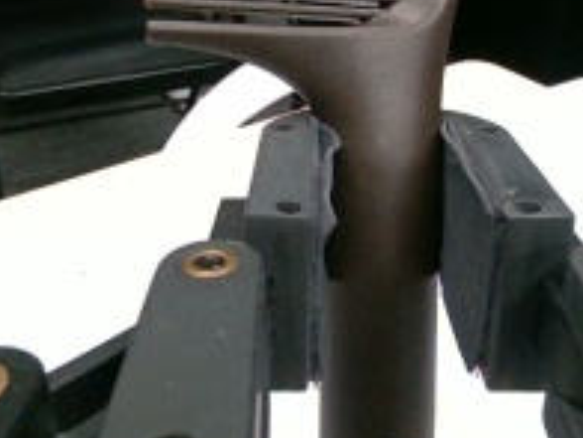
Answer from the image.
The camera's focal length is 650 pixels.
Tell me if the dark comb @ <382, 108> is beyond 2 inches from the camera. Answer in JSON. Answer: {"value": true}
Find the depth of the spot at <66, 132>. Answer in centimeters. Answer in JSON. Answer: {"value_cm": 163.9}
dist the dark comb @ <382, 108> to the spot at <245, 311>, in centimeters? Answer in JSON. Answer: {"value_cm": 4.3}
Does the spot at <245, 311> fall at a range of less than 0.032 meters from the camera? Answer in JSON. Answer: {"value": false}
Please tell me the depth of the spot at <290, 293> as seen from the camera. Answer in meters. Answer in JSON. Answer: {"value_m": 0.082}
